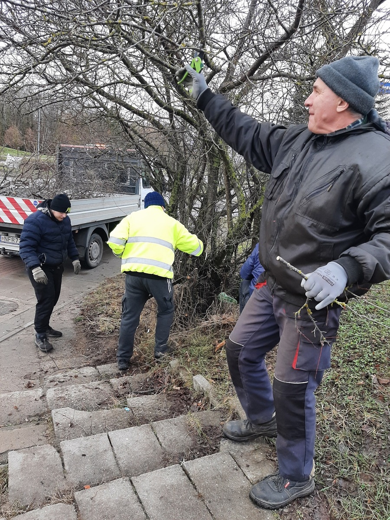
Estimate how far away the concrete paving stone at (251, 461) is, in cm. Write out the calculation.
Endpoints: (223, 439), (261, 479)
Actual size ≈ 33.0 cm
Size in pixels = √((261 - 223)² + (479 - 439)²) = 55 px
Focal length ≈ 380 px
Distance from the camera = focal length · actual size / size in pixels = 380 · 33.0 / 55 = 228.0 cm
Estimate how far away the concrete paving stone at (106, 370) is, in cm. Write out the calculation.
Endpoints: (98, 372), (117, 368)
Actual size ≈ 21.7 cm
Size in pixels = √((117 - 98)² + (372 - 368)²) = 19 px
Distance from the camera = focal length · actual size / size in pixels = 380 · 21.7 / 19 = 434.0 cm
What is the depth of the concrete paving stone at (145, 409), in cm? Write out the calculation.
Endpoints: (131, 411), (169, 404)
Actual size ≈ 31.9 cm
Size in pixels = √((169 - 131)² + (411 - 404)²) = 39 px
Distance from the camera = focal length · actual size / size in pixels = 380 · 31.9 / 39 = 310.8 cm
